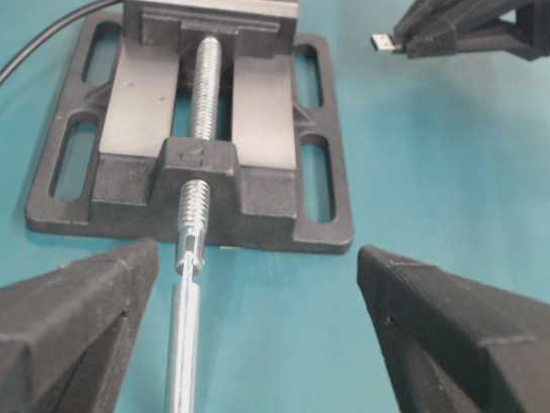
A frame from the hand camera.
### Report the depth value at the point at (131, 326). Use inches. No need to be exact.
Looks like 6 inches.

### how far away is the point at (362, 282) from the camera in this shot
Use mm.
Somewhere near 163 millimetres.

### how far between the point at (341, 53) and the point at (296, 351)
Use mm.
Best guess: 242 millimetres.

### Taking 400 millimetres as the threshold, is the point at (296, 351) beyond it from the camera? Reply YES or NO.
NO

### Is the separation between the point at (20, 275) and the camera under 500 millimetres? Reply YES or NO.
YES

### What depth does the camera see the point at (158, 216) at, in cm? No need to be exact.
Around 31 centimetres.

